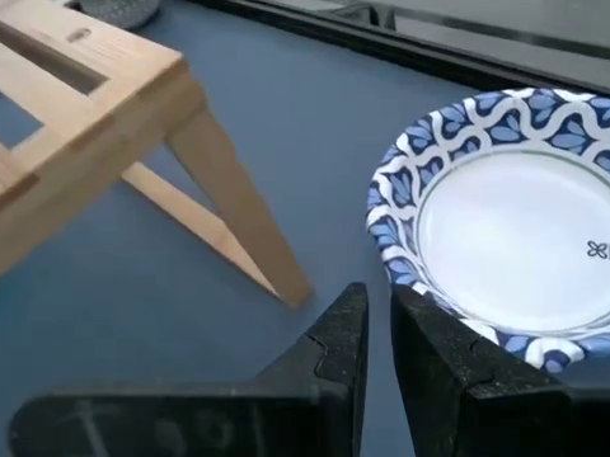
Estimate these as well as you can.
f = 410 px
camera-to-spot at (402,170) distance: 10 inches
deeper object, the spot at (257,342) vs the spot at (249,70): the spot at (249,70)
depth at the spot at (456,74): 13 inches
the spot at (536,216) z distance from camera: 10 inches
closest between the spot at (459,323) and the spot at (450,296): the spot at (459,323)
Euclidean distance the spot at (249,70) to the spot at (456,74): 8 inches
